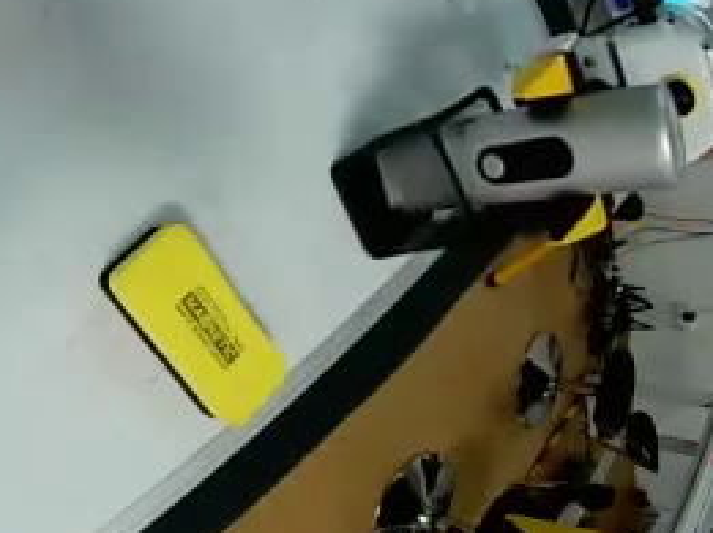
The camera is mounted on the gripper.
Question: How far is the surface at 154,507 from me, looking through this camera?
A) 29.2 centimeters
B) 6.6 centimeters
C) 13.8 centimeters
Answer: A)

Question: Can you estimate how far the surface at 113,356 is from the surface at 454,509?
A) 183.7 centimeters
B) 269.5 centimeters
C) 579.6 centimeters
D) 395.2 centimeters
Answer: A)

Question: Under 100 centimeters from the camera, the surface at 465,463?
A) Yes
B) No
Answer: B)

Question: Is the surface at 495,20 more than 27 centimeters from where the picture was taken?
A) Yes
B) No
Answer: A)

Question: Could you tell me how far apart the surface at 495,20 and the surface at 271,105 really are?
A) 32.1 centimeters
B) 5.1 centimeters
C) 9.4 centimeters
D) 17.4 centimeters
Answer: A)

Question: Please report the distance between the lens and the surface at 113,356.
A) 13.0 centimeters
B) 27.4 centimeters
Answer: B)

